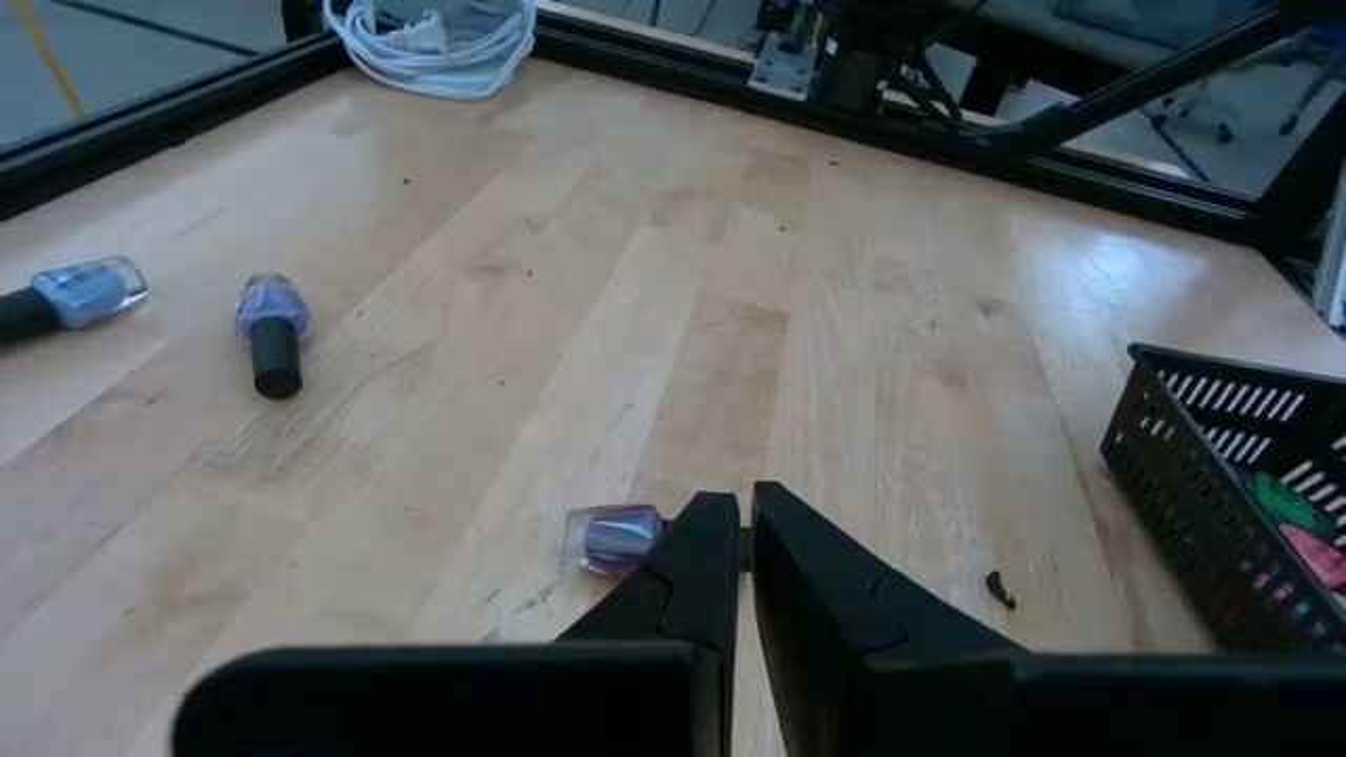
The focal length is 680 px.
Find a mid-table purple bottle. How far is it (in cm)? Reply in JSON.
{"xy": [617, 539], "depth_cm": 21.8}
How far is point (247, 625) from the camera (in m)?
0.190
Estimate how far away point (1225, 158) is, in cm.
361.5
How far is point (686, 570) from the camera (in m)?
0.074
